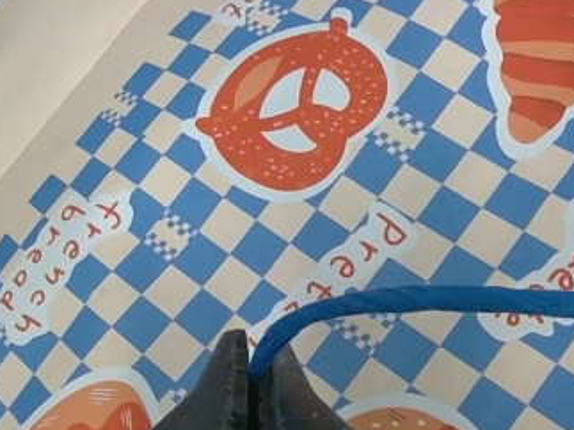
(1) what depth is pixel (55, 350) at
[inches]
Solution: 8.4 inches
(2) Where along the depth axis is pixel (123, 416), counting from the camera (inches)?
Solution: 7.7 inches
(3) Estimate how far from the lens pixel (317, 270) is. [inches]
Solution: 7.9 inches
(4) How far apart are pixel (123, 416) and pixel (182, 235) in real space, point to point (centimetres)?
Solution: 5.8 centimetres
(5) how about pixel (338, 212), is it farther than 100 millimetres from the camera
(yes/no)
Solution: yes
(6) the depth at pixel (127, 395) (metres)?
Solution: 0.200 metres
